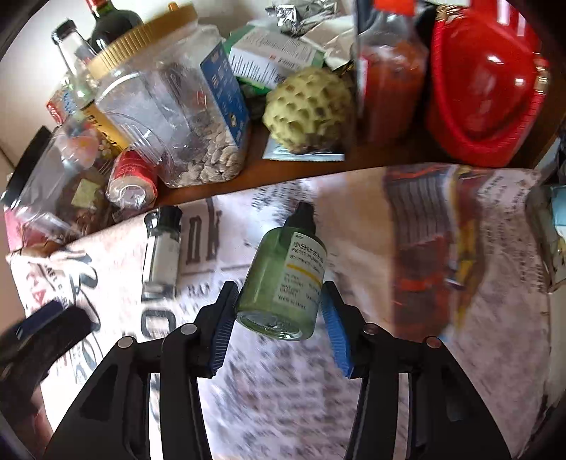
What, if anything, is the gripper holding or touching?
The gripper is holding a small green bottle with a black top between its fingers.
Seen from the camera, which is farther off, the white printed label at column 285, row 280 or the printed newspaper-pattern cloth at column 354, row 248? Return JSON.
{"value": "printed newspaper-pattern cloth"}
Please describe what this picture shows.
A black gripper is positioned around a small green bottle above a cloth-covered surface, with another small bottle nearby and assorted jars, bottles and a knobbly green fruit along the far edge.
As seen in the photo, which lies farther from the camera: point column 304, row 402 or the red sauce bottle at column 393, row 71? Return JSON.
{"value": "red sauce bottle at column 393, row 71"}
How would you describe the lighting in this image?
Bright, with glare on reflective surfaces
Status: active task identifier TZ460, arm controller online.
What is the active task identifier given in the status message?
TZ460
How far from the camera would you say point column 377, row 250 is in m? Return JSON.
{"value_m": 0.130}
